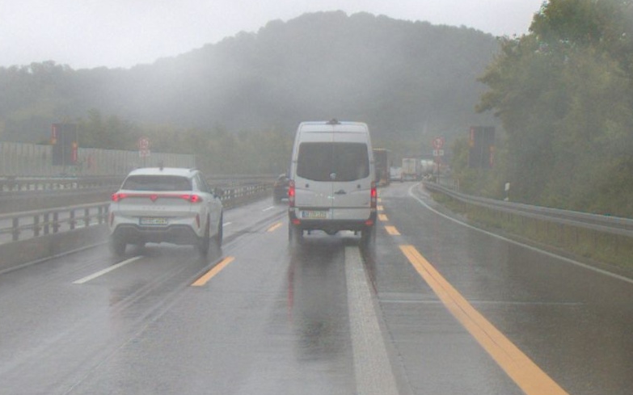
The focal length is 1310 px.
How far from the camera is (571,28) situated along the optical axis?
2269 inches

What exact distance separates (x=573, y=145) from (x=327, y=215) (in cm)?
2683

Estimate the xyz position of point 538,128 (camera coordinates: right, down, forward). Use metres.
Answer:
(10.32, -3.06, 60.53)

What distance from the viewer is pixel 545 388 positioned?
9.60 m

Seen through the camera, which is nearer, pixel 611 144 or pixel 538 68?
pixel 611 144

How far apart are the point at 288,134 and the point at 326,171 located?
1.13m

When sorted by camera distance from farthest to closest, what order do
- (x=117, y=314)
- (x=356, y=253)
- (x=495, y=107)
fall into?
(x=495, y=107) > (x=356, y=253) > (x=117, y=314)

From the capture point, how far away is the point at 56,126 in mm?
64503

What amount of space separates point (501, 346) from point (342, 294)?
53.3 feet

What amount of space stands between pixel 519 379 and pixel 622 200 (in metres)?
31.0

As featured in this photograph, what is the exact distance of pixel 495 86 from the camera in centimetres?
6312

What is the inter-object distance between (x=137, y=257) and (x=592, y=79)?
28393mm

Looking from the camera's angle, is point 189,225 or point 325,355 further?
point 325,355

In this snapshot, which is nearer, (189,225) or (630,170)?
(189,225)

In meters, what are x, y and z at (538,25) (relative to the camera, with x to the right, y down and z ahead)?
(10.07, -7.43, 58.65)

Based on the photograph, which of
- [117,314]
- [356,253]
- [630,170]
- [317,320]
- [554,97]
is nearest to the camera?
[117,314]

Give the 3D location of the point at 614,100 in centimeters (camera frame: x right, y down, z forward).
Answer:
(1054, -326, 4575)

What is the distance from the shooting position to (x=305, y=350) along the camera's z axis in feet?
92.0

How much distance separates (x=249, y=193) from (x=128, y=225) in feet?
136

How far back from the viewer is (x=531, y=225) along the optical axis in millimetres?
37466

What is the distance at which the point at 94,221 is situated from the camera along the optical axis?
88.6 feet

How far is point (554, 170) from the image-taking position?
2065 inches

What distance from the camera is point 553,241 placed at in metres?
31.5
